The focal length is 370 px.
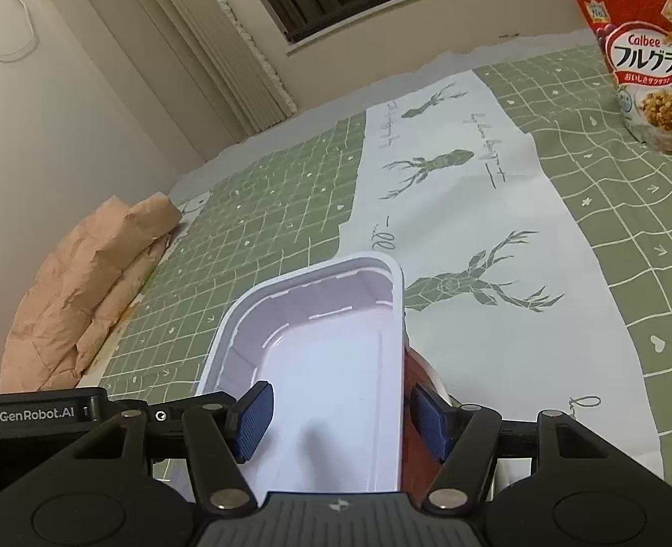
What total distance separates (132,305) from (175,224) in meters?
0.28

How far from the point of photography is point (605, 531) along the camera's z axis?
0.04 meters

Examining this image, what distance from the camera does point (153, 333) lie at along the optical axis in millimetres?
630

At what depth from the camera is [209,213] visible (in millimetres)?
970

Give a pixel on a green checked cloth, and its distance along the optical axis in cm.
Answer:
(643, 275), 25.2 cm

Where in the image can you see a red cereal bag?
[654, 60]

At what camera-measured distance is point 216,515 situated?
0.05m

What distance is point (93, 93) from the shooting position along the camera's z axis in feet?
4.36

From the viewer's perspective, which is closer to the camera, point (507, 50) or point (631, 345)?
point (631, 345)

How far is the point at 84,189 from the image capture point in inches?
50.25

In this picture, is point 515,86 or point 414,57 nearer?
point 515,86

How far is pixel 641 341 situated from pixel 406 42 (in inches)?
78.97

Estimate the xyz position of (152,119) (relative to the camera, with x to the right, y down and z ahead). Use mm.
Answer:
(-938, -812, 1645)

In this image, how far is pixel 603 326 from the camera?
24.8cm

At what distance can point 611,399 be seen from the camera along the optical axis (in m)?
0.21

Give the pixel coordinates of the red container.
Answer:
(414, 444)

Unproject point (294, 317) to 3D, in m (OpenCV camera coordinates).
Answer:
(-0.023, 0.025, 0.207)

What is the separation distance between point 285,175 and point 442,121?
38.4 cm

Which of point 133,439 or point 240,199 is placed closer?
point 133,439

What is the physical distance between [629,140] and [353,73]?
6.014ft

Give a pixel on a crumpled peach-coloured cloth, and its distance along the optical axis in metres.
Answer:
(86, 284), 0.739 metres
